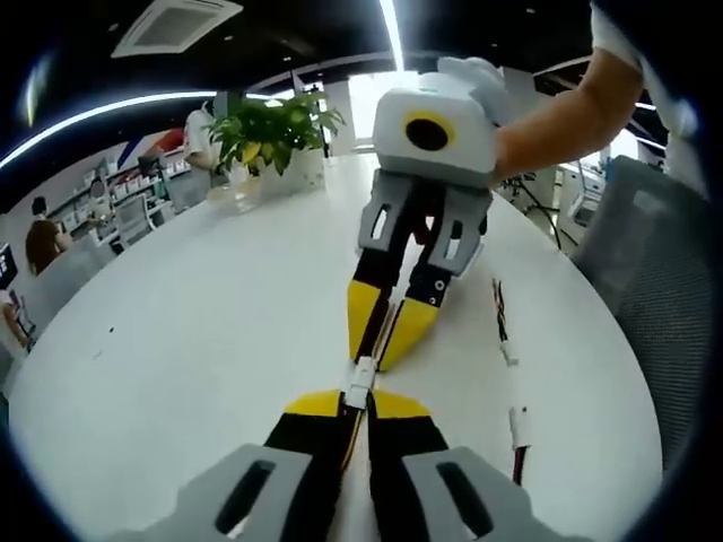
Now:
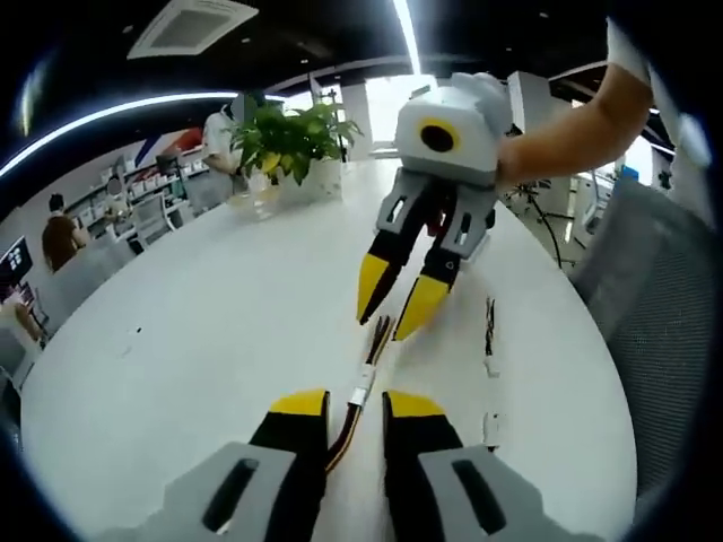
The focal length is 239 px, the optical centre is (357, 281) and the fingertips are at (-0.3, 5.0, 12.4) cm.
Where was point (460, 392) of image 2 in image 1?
[471, 386]
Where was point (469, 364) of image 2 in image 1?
[480, 353]
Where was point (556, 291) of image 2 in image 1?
[562, 276]
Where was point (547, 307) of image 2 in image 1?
[556, 290]
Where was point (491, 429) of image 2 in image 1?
[520, 425]
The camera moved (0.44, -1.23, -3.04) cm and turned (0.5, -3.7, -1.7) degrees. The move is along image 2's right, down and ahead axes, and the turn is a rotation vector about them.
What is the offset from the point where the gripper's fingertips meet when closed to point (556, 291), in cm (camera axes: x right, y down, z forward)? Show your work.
Match in image 1: (562, 276)
Lens distortion: too large to triangulate
Depth by eye ≈ 21.2 cm
Right of the camera ≈ 23.8 cm
Down from the camera ≈ 1.2 cm
Offset = (right, down, depth) − fingertips = (23.8, 1.2, 21.2) − (-0.3, 5.0, 12.4) = (24.1, -3.8, 8.8) cm
Between the fingers? no
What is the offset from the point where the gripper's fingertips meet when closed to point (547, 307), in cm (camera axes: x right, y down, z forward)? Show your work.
Match in image 1: (556, 290)
Lens distortion: too large to triangulate
Depth by eye ≈ 19.6 cm
Right of the camera ≈ 20.5 cm
Down from the camera ≈ 2.8 cm
Offset = (right, down, depth) − fingertips = (20.5, 2.8, 19.6) − (-0.3, 5.0, 12.4) = (20.8, -2.2, 7.2) cm
Between the fingers? no
